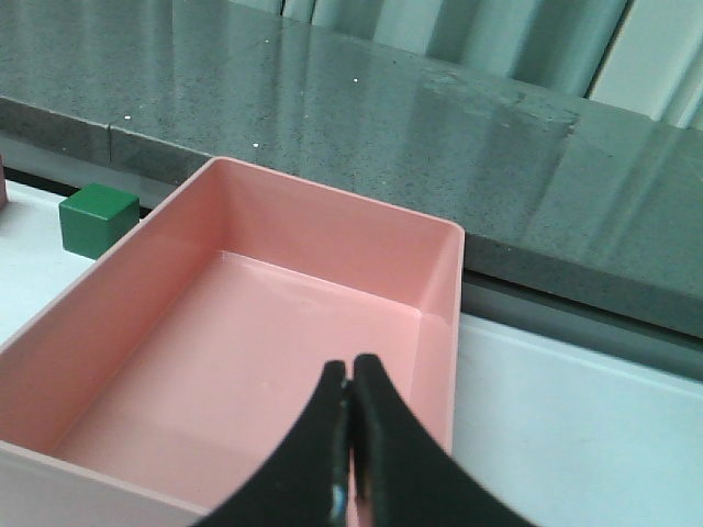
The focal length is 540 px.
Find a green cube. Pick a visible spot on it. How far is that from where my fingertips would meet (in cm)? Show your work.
Where the fingertips would meet: at (358, 398), depth ≈ 11.7 cm
Green cube: at (96, 216), depth ≈ 47.6 cm
Forward = object depth - fingertip depth = 47.6 - 11.7 = 35.9 cm
Right of the fingertips ≈ -22.9 cm
Down from the fingertips ≈ -6.3 cm
Straight-line distance = √(forward² + right² + down²) = √(35.9² + (-22.9)² + (-6.3)²) = 43.0 cm
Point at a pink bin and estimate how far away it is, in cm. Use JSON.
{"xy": [171, 367], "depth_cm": 41.4}
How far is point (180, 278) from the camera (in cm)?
47.6
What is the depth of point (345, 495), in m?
0.07
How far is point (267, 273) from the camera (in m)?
0.53
